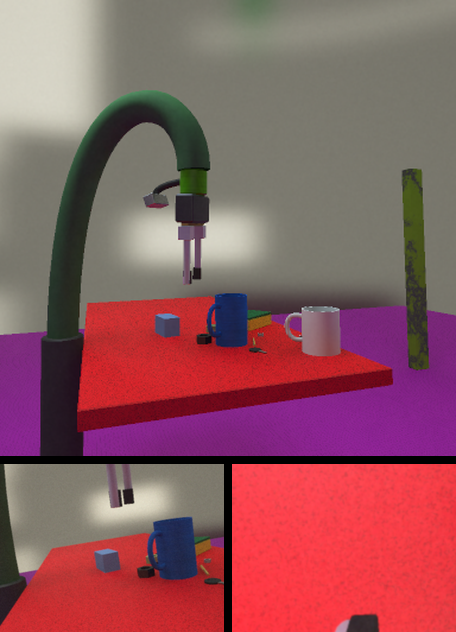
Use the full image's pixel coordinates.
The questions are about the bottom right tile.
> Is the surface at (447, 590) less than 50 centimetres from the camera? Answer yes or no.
Yes
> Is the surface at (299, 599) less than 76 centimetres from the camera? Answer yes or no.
Yes
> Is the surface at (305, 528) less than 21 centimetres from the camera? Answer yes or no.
No
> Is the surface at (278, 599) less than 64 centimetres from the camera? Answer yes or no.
Yes
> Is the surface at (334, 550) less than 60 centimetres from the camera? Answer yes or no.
Yes
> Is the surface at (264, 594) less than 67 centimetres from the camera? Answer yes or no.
Yes
